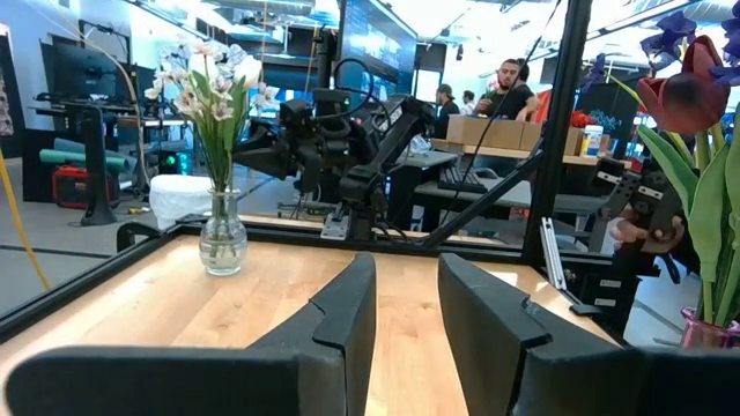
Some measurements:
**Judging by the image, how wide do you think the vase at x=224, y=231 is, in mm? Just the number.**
65

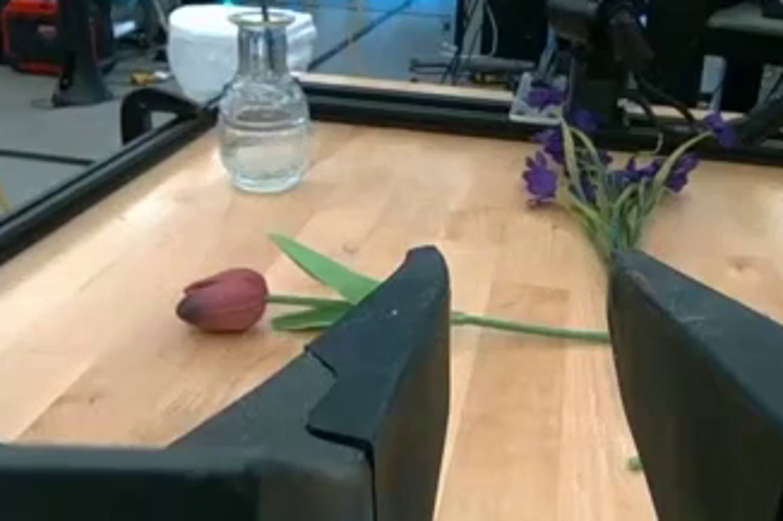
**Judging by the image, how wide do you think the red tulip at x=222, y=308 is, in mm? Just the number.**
43

